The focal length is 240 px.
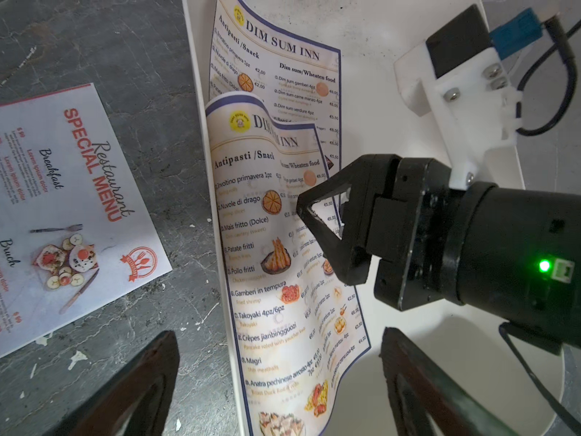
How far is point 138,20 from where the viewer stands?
18.4 cm

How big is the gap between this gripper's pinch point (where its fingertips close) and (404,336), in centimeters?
4.5

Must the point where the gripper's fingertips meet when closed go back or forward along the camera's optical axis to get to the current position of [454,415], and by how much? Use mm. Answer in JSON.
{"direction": "back", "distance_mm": 42}

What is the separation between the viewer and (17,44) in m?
0.15

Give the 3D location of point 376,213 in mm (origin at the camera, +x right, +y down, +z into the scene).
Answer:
(43, -2, 125)

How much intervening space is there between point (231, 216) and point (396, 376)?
111 millimetres

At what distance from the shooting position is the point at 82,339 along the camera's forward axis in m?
0.16

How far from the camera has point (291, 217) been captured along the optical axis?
0.18 m

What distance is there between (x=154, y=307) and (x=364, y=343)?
181mm

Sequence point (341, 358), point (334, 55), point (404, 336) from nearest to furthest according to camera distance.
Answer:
1. point (404, 336)
2. point (341, 358)
3. point (334, 55)

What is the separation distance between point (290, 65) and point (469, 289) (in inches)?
8.30

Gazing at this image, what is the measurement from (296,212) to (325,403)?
0.13m

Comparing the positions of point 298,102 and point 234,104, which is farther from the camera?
point 298,102

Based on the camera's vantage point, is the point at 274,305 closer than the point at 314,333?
Yes

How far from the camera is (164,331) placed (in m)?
0.09

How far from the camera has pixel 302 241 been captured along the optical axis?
7.54 inches

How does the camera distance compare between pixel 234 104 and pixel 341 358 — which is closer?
pixel 234 104

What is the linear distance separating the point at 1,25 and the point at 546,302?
33.7 cm

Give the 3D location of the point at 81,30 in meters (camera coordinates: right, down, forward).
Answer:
(-0.156, -0.131, 0.169)

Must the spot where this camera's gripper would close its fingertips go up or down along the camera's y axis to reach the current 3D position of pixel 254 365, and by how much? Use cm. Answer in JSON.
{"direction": "down", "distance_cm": 3.7}

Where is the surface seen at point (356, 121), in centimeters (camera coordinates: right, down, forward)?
(6.6, -9.1, 24.6)

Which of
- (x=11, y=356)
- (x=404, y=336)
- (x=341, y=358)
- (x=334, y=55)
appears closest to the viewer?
(x=404, y=336)

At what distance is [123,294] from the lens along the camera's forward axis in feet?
0.55

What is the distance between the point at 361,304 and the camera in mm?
232

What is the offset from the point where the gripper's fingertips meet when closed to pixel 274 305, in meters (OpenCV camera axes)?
(-0.006, 0.005, 0.061)

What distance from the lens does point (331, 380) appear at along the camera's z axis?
196mm

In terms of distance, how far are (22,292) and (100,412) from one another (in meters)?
0.15
